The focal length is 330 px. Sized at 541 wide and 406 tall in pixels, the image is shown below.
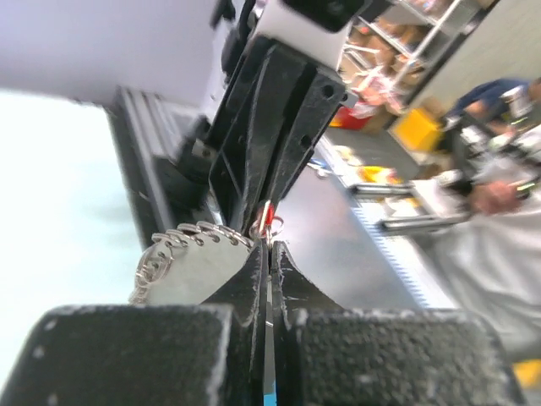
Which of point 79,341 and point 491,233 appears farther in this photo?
point 491,233

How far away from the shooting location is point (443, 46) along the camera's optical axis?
3.900m

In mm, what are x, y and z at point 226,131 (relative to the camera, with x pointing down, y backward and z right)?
(-52, -233, -33)

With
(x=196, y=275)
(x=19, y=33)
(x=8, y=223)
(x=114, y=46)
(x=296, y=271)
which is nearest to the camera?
(x=296, y=271)

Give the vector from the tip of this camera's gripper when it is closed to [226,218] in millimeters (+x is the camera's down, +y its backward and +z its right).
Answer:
(-9, -61, -28)

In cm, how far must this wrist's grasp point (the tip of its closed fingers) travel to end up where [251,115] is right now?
8.6

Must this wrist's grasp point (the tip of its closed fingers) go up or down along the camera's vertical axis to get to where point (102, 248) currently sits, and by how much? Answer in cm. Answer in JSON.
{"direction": "down", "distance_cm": 3.7}

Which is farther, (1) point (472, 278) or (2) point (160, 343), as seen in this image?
(1) point (472, 278)

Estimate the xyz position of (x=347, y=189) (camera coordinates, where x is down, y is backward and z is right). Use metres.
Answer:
(-0.040, -0.840, 0.189)

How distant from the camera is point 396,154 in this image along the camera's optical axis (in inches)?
145.11

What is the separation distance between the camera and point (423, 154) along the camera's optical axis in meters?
3.863

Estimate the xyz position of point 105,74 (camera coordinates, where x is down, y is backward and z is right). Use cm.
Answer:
(-25.8, -64.6, -33.2)

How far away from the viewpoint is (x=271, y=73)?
0.190 m

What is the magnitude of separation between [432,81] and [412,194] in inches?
153.13

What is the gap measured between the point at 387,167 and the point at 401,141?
3.269 feet

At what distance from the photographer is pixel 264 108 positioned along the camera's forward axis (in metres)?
0.194

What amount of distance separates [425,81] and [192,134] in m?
4.420

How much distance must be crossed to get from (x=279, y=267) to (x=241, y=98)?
13.7 centimetres

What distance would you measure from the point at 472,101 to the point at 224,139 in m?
2.519

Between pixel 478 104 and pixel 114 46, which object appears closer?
pixel 114 46

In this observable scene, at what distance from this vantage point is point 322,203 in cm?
74.6

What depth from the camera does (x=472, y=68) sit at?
152.95 inches

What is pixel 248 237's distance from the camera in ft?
0.607

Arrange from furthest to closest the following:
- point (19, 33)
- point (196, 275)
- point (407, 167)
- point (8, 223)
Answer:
1. point (407, 167)
2. point (19, 33)
3. point (8, 223)
4. point (196, 275)

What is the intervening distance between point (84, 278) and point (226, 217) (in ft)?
0.891

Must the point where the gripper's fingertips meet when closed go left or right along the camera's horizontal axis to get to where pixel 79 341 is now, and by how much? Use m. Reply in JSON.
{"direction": "left", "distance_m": 0.017}

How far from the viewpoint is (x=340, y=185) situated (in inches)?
33.20
